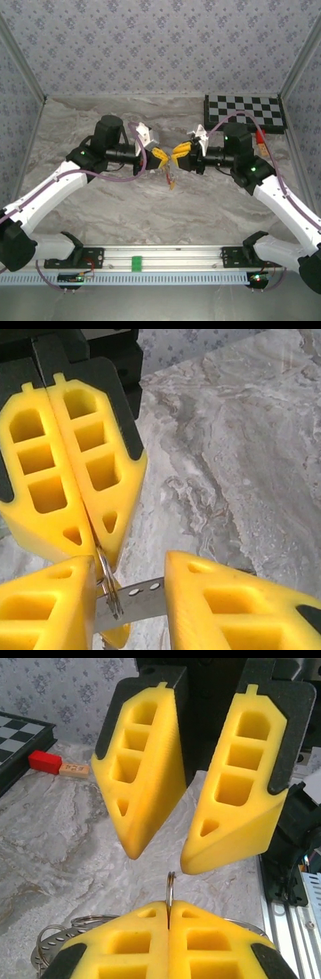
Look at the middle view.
Operator: does the gripper's pointing line pass within 4 centimetres of the silver key blade located at (147, 591)
Robot: yes
Operator: How much more forward travel do the fingers need to be level with the silver key blade located at (147, 591) in cm?
Robot: Around 0.7 centimetres to go.
